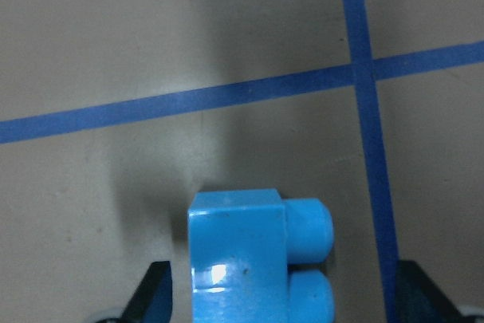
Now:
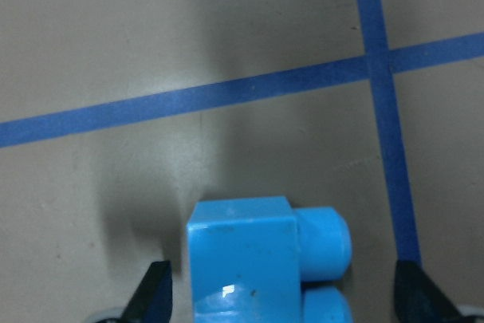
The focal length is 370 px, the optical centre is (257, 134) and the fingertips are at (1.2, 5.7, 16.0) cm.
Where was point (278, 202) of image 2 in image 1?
[270, 194]
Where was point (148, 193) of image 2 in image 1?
[153, 183]
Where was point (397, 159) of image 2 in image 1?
[378, 158]
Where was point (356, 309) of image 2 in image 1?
[337, 291]
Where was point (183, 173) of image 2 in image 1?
[185, 166]
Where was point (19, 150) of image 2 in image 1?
[36, 143]
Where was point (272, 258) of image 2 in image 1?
[263, 241]
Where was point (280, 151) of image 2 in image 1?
[272, 149]
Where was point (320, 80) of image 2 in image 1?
[311, 85]
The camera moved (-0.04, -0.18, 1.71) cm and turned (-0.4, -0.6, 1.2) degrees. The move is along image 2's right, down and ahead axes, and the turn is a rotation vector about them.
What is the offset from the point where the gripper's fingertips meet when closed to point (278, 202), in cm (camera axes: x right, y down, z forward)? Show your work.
Match in image 1: (270, 194)
Lens distortion: small
Without the rotation = (270, 194) rotated by (0.4, 0.6, -1.2) degrees = (275, 191)
Disparity in y = 191 - 202 = -11 px
Pixels from centre = 191 - 134 = 57 px
Depth = (focal length * move down - pixels from centre * move ahead) / disparity = (370 * (-0.18) - 57 * 1.71) / (-11) = (-66.6 - 97.47) / (-11) = -164.07 / (-11) = 14.9 cm
Right of the camera = (x - centre x) * depth / focal length = (278 - 257) * 14.9 / 370 = 0.8 cm
Down from the camera = (y - centre y) * depth / focal length = (202 - 134) * 14.9 / 370 = 2.7 cm
Offset = (right, down, depth) - fingertips = (0.8, 2.7, 14.9) - (1.2, 5.7, 16.0) = (-0.4, -3.0, -1.1) cm
Between the fingers? no
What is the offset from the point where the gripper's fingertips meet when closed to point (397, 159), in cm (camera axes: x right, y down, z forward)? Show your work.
Match in image 1: (378, 158)
Lens distortion: small
Without the rotation = (378, 158) rotated by (0.4, 0.6, -1.2) degrees = (383, 153)
Disparity in x = 383 - 397 = -14 px
Pixels from centre = 383 - 257 = 126 px
Depth = (focal length * move right - pixels from centre * move ahead) / disparity = (370 * (-0.04) - 126 * 1.71) / (-14) = (-14.8 - 215.46) / (-14) = -230.26 / (-14) = 16.4 cm
Right of the camera = (x - centre x) * depth / focal length = (397 - 257) * 16.4 / 370 = 6.2 cm
Down from the camera = (y - centre y) * depth / focal length = (159 - 134) * 16.4 / 370 = 1.1 cm
Offset = (right, down, depth) - fingertips = (6.2, 1.1, 16.4) - (1.2, 5.7, 16.0) = (5.0, -4.6, 0.4) cm
Between the fingers? no
